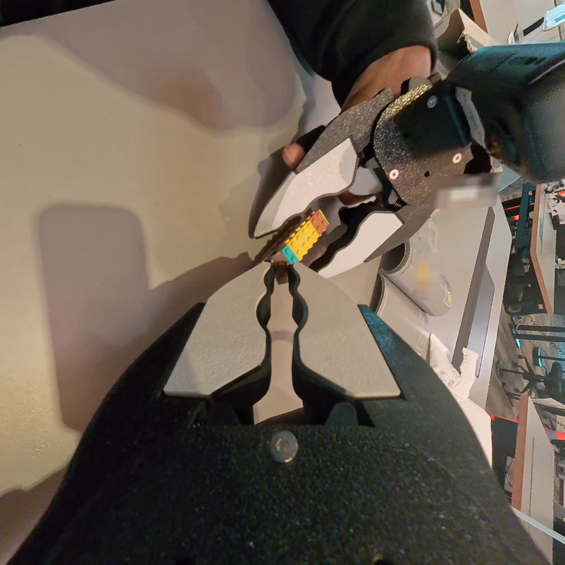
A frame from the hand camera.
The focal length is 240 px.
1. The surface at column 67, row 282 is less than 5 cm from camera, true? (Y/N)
N
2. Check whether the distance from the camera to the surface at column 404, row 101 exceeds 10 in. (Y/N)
N
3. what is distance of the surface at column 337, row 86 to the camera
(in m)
Approximately 0.225 m.
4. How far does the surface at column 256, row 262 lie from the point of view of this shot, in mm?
Estimated at 198 mm.
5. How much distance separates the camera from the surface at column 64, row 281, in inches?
Estimated at 5.1 in.
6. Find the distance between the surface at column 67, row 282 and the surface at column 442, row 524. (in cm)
Roughly 17.4 cm in a straight line.
